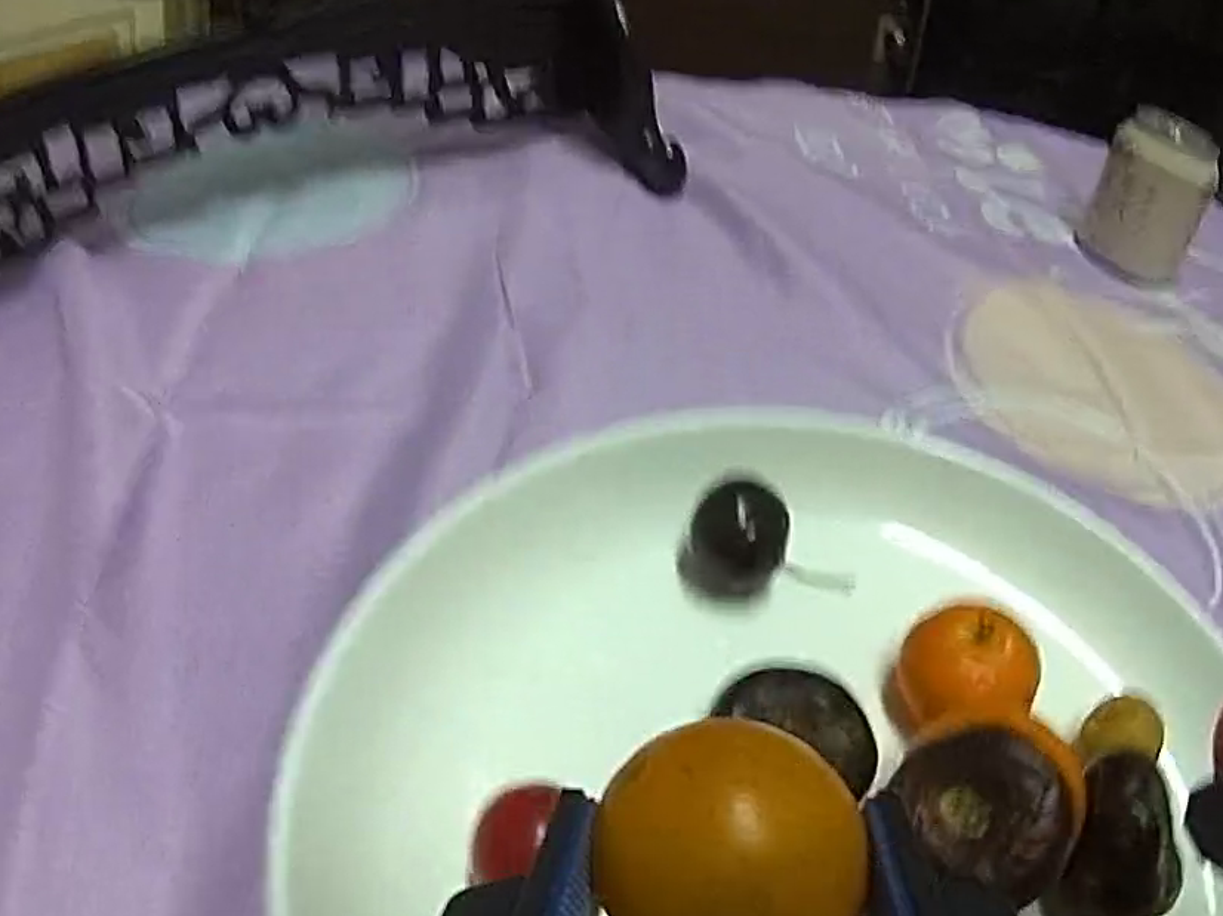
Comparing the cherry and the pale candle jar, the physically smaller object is the cherry.
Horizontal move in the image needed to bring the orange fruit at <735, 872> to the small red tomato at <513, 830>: left.
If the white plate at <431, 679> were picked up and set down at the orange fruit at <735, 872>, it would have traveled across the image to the right.
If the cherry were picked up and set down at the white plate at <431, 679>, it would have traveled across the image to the left.
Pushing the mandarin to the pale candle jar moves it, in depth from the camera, farther
